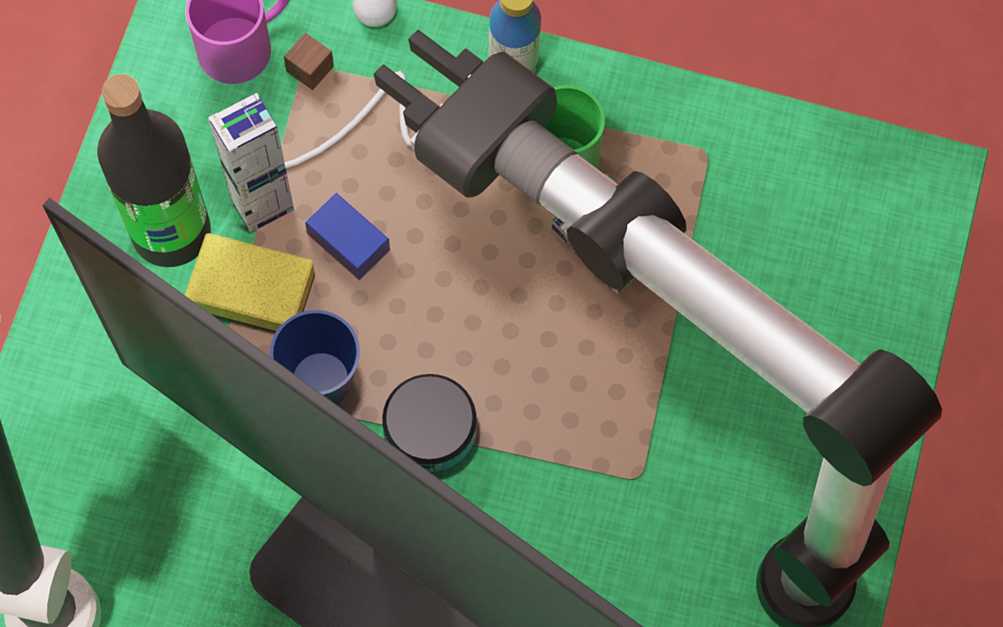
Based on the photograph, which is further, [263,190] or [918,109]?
[918,109]

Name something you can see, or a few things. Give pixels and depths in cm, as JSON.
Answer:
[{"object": "block", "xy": [347, 236], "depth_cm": 190.3}, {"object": "box", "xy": [252, 161], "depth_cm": 180.0}]

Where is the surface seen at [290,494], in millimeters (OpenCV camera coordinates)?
(-191, 164, 1853)

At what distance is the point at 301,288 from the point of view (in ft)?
6.169

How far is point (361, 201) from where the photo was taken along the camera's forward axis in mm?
1948

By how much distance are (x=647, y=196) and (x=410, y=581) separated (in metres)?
0.440

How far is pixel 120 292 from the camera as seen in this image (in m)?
1.542

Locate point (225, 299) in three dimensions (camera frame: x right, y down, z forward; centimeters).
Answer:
(-25.3, -1.3, 187.5)

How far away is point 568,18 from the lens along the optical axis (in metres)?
2.928

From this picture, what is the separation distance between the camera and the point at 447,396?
1847mm

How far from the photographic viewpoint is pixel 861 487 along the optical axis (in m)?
1.476

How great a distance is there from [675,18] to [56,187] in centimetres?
90.2

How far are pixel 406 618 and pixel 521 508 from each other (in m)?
0.145

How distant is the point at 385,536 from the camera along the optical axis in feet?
5.469

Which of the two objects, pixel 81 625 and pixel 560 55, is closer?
pixel 81 625

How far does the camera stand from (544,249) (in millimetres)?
1934

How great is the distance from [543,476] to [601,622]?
1.527 ft
